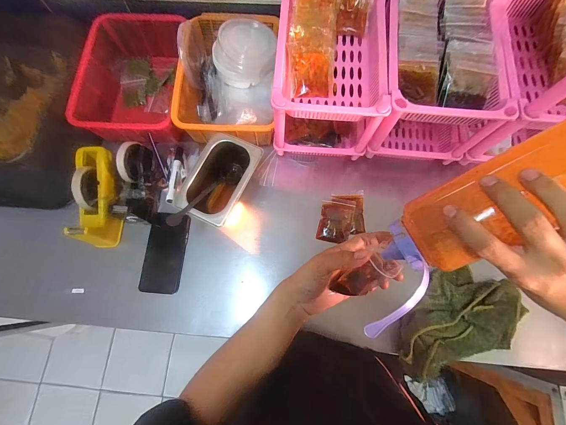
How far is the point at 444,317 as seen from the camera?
498mm

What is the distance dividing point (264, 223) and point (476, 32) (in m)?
0.53

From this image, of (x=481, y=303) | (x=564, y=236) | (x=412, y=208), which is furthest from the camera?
(x=481, y=303)

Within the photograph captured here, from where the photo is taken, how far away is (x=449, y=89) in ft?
1.54

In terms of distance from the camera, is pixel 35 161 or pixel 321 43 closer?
pixel 321 43

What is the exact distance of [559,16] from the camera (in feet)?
1.67

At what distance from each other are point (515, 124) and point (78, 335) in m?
1.77

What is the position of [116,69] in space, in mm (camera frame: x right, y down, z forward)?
(-422, -361, 654)

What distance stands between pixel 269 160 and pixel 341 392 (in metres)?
0.47

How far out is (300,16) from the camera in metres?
0.50

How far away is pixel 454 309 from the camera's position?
19.60 inches

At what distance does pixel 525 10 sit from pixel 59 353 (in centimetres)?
204.7

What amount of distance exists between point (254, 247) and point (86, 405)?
4.552 ft

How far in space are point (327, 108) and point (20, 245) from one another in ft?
3.01

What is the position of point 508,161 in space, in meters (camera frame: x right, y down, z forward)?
(0.209, -0.048, 0.248)

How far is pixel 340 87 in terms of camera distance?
0.51 m

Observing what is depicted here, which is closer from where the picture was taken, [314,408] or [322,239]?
[314,408]

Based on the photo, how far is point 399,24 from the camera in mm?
497

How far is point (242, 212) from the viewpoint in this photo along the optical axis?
580 mm

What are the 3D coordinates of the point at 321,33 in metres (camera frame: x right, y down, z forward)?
(0.072, -0.342, 0.503)

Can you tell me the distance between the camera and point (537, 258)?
217 mm

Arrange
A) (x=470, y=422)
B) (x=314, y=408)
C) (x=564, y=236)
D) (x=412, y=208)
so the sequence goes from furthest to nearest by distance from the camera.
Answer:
(x=470, y=422), (x=314, y=408), (x=412, y=208), (x=564, y=236)

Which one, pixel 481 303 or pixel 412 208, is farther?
pixel 481 303
